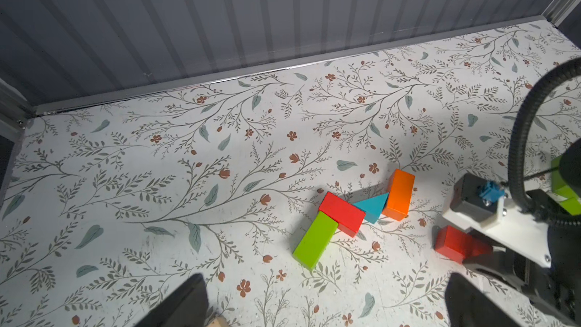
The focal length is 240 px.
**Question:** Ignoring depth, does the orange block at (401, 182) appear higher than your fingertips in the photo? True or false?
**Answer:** True

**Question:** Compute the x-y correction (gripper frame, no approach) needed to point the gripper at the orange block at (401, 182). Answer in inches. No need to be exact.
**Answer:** right by 4 and down by 4

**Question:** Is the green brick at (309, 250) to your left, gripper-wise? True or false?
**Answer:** True

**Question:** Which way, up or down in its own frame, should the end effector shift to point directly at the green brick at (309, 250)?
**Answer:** down

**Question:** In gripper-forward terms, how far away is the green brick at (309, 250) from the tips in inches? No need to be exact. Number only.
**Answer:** 6

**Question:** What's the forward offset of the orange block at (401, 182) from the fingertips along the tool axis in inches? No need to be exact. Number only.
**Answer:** 9

